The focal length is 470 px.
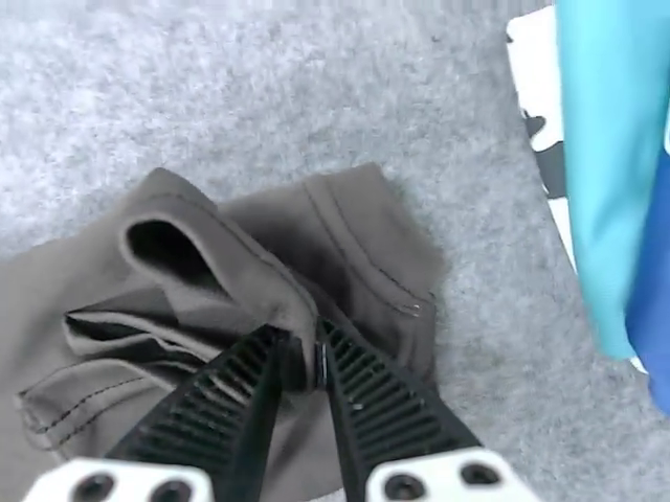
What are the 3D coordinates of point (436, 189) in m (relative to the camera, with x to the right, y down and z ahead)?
(0.044, -0.022, 0.189)

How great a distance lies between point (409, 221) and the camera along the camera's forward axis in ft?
0.588

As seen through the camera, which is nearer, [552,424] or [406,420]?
[406,420]

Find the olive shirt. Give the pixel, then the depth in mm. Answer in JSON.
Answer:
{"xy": [356, 224], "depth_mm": 175}

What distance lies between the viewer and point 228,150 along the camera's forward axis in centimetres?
18.1

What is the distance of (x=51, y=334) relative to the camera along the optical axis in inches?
6.53

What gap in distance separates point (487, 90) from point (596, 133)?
43 millimetres

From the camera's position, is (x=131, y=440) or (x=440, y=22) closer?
(x=131, y=440)

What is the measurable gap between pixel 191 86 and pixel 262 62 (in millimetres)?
28

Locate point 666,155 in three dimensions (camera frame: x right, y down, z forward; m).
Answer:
(0.113, -0.030, 0.158)

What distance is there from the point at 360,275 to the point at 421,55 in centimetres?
8.8

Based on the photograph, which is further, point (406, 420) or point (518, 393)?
point (518, 393)

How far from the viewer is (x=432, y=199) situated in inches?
7.47

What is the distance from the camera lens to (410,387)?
0.312ft

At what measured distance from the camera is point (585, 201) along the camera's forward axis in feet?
0.563

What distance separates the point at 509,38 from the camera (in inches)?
6.72

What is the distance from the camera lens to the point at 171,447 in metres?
0.081
